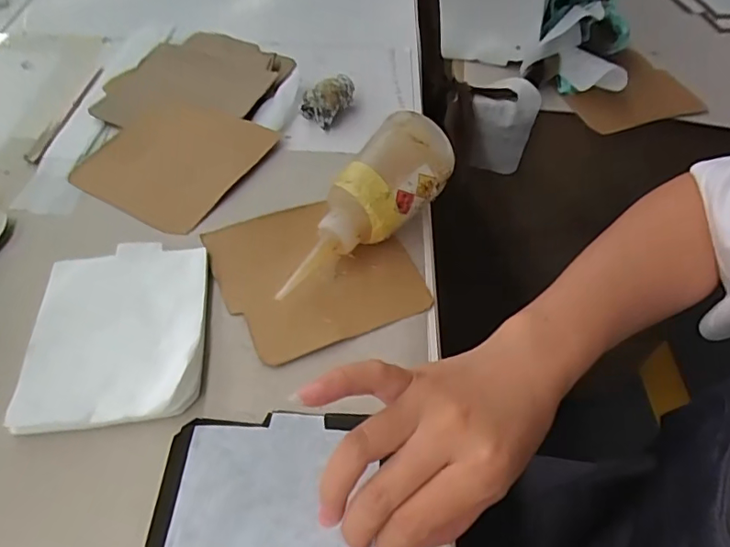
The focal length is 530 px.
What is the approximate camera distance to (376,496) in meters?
0.236

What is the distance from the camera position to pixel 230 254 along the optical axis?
0.389 meters

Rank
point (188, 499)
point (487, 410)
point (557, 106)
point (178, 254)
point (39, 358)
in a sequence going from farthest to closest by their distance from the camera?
point (557, 106), point (178, 254), point (39, 358), point (188, 499), point (487, 410)

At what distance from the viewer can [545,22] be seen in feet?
1.964

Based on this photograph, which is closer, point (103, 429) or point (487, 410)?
point (487, 410)

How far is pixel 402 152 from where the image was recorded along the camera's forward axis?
382mm

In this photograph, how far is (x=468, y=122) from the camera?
1.835 ft

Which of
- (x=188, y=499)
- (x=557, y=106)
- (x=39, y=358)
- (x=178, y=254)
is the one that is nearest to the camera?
(x=188, y=499)

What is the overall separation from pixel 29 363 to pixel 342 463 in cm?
21.9

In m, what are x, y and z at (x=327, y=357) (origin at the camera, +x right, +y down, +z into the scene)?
(-0.024, 0.054, 0.342)

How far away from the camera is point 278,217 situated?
413mm

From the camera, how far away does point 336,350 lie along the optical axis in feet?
1.132

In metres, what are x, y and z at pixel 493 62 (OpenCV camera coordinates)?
(0.146, -0.240, 0.600)

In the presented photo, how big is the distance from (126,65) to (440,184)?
0.354 metres

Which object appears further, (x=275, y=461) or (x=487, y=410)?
(x=275, y=461)

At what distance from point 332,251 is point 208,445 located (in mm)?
146

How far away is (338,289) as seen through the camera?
37.3cm

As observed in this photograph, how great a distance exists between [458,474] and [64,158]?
0.408 metres

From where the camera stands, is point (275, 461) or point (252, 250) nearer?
point (275, 461)

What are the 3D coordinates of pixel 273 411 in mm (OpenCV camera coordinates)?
(-55, 83, 317)

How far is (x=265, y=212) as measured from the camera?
1.367ft

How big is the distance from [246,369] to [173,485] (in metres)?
0.079

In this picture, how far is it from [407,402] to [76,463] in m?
0.193
